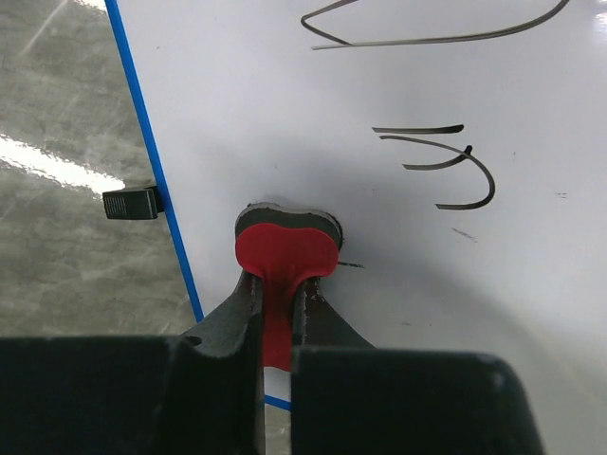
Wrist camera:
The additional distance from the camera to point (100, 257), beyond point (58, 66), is 2.7 centimeters.
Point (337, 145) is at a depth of 13.3 centimeters.
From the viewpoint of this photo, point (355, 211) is 14.2 centimeters away.
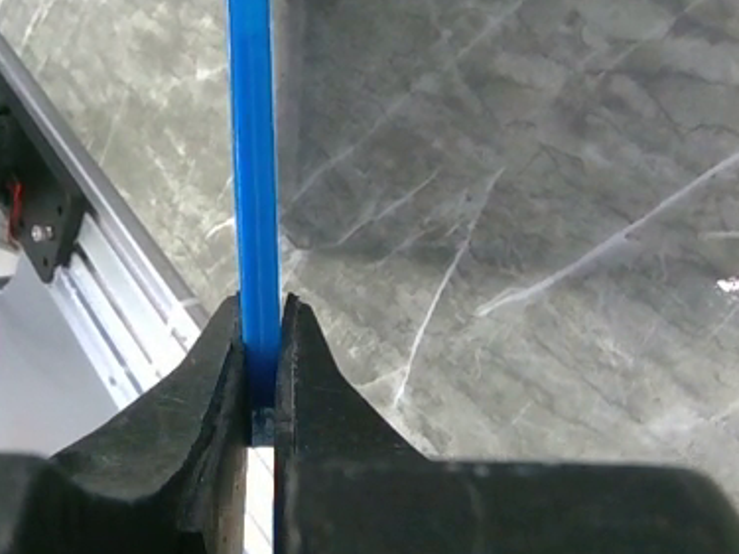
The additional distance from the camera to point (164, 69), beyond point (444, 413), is 9.6 centimeters.
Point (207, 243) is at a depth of 36.6 centimeters.
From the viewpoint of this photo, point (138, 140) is 39.8 centimeters away.
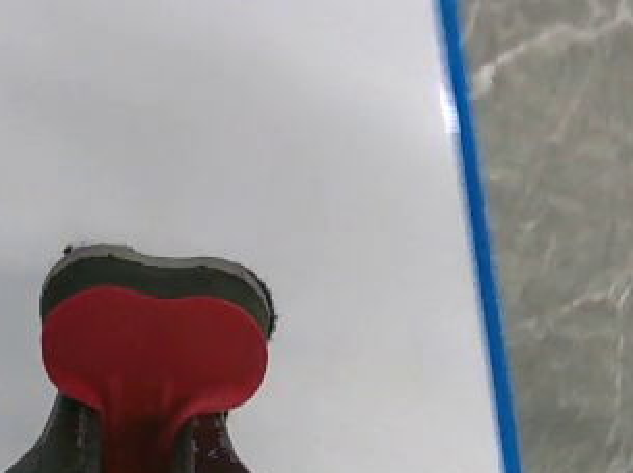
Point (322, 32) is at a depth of 24.4 centimeters.
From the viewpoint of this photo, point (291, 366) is 26.4 centimeters away.
